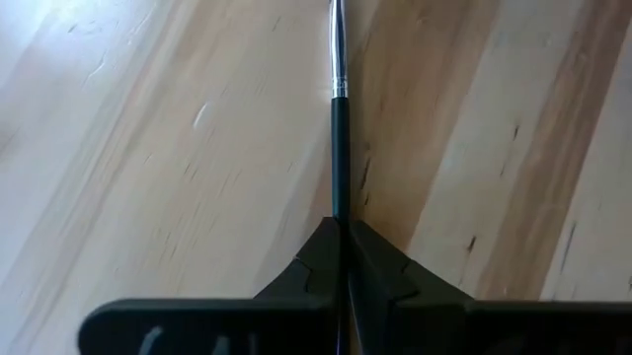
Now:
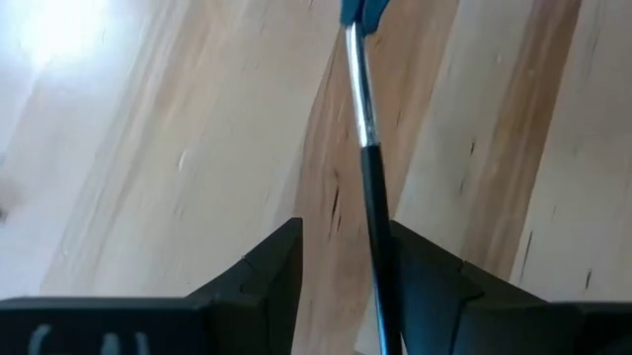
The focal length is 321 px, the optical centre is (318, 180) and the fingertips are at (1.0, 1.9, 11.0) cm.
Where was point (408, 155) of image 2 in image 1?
[447, 132]
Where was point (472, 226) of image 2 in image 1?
[511, 210]
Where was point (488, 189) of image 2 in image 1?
[530, 176]
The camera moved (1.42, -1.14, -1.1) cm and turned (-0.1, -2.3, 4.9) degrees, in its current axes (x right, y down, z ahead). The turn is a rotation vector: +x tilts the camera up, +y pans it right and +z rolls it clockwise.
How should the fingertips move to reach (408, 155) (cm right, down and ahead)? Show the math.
Same point in image 1: (447, 132)
Lens distortion: small
Corrected for the turn = (447, 132) rotated by (0.1, 2.3, -4.9) degrees = (458, 119)
Parallax in x = 458 - 408 = 50 px
Pixels from centre = 458 - 318 = 140 px
Depth = (focal length * move right - pixels from centre * move ahead) / parallax = (321 * 1.42 - 140 * (-1.1)) / 50 = (455.82 - (-154)) / 50 = 609.82 / 50 = 12.2 cm
Right of the camera = (x - centre x) * depth / focal length = (408 - 318) * 12.2 / 321 = 3.4 cm
Down from the camera = (y - centre y) * depth / focal length = (155 - 180) * 12.2 / 321 = -1.0 cm
From the fingertips = (right, down, depth) - fingertips = (3.4, -1.0, 12.2) - (1.0, 1.9, 11.0) = (2.4, -2.9, 1.2) cm
Is that point where the fingertips would close? no
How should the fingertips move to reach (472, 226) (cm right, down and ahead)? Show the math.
Same point in image 1: (511, 210)
Lens distortion: small
Corrected for the turn = (511, 210) rotated by (0.1, 2.3, -4.9) degrees = (531, 193)
Parallax in x = 531 - 472 = 59 px
Pixels from centre = 531 - 318 = 213 px
Depth = (focal length * move right - pixels from centre * move ahead) / parallax = (321 * 1.42 - 213 * (-1.1)) / 59 = (455.82 - (-234.3)) / 59 = 690.12 / 59 = 11.7 cm
Right of the camera = (x - centre x) * depth / focal length = (472 - 318) * 11.7 / 321 = 5.6 cm
Down from the camera = (y - centre y) * depth / focal length = (226 - 180) * 11.7 / 321 = 1.7 cm
From the fingertips = (right, down, depth) - fingertips = (5.6, 1.7, 11.7) - (1.0, 1.9, 11.0) = (4.6, -0.2, 0.7) cm
Is that point where the fingertips would close? maybe
